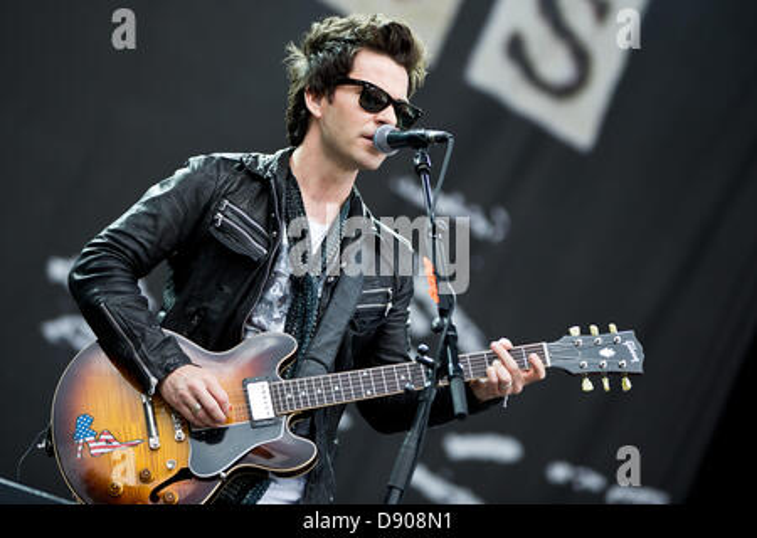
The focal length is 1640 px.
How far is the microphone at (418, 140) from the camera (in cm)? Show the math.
Edges: (375, 131), (452, 138)
Actual size across the line of sight ≈ 21.7 cm
Size in the image = √((452 - 375)² + (138 - 131)²) = 77 px
Distance = focal length × actual size / size in the image = 1640 × 21.7 / 77 = 462.2 cm
